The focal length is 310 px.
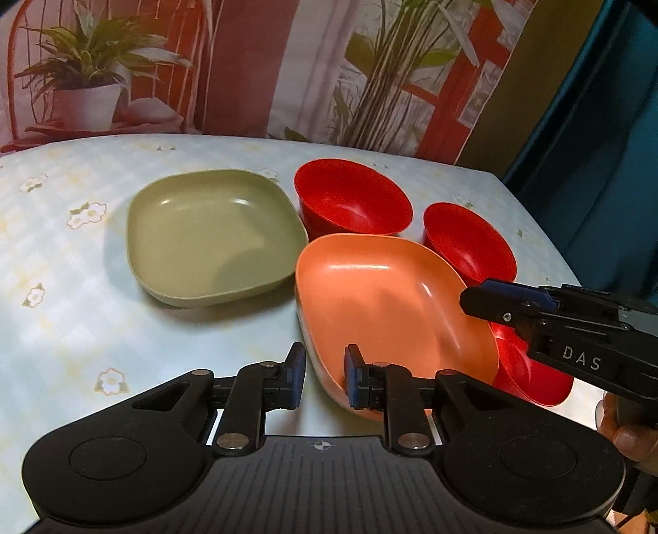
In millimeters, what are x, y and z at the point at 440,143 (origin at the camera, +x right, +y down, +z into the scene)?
(213, -242, 505)

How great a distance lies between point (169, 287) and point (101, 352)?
0.228 ft

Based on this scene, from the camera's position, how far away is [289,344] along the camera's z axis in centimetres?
20.2

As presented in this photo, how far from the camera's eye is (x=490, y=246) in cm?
28.5

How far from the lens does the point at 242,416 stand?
0.068 meters

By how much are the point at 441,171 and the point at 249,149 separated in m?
0.313

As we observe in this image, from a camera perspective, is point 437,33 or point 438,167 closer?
point 437,33

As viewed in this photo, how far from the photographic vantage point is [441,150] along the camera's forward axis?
20.34 inches

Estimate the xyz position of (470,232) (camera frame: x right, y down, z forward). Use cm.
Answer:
(15.0, -4.3, 29.2)

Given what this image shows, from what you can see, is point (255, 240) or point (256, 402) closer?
point (256, 402)

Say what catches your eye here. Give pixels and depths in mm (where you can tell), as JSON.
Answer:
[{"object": "dark blue curtain", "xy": [596, 164]}, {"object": "green square plate", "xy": [210, 238], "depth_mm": 241}, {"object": "orange square plate", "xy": [383, 304]}, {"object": "red bowl", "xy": [531, 378]}, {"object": "pale blue flowered cloth", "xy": [62, 288], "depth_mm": 173}]

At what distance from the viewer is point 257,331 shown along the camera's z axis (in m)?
0.202

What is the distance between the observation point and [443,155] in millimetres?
529

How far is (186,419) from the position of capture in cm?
6.5

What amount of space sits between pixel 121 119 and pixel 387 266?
1.499ft

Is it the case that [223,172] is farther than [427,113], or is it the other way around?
[427,113]

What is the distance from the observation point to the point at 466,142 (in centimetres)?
51.3

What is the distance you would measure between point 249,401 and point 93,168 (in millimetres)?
368
